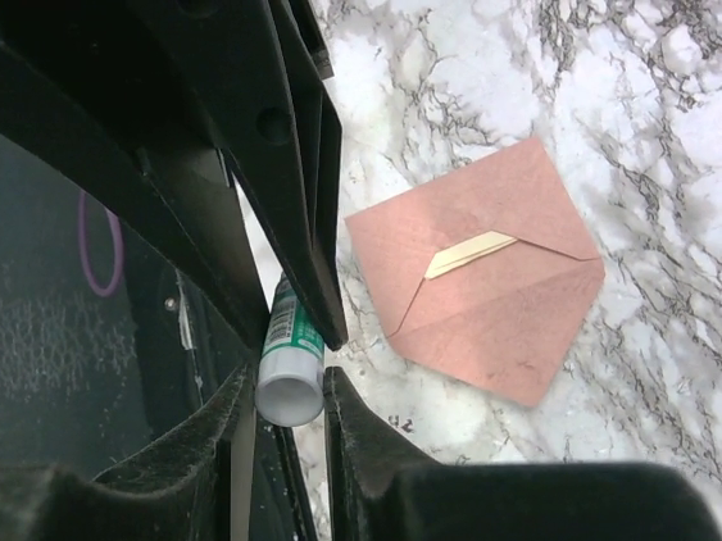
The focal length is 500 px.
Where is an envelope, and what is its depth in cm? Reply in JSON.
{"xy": [495, 321], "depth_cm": 36.7}
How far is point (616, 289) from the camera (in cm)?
34.8
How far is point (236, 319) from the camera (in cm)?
15.5
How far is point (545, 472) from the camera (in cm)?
3.3
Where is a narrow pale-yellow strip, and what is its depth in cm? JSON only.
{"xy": [489, 242], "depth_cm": 38.3}
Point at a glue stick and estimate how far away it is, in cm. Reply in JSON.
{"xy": [290, 377], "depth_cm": 13.6}
